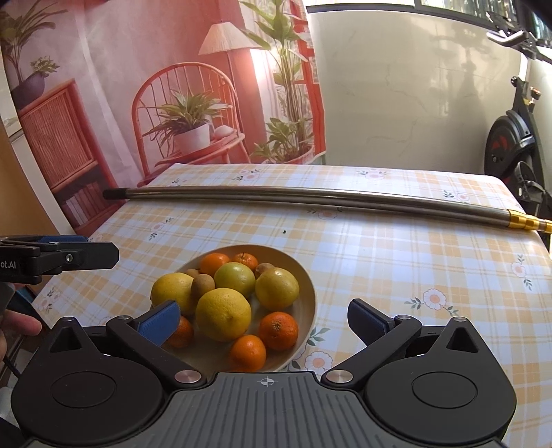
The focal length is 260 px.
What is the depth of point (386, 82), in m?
1.061
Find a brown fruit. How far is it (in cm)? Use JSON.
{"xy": [204, 283], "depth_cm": 27.1}
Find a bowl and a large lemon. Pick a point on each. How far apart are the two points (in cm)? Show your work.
Bowl: at (206, 355), depth ~ 25.2 cm
Large lemon: at (223, 312), depth ~ 23.0 cm
Offset in the image plane ~ 6.2 cm
Depth offset = 25.2 - 23.0 = 2.2 cm
Distance = sqrt(offset in the image plane**2 + depth offset**2) = sqrt(6.2**2 + 2.2**2) = 6.6 cm
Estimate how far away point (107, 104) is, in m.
0.609
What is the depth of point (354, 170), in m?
0.519
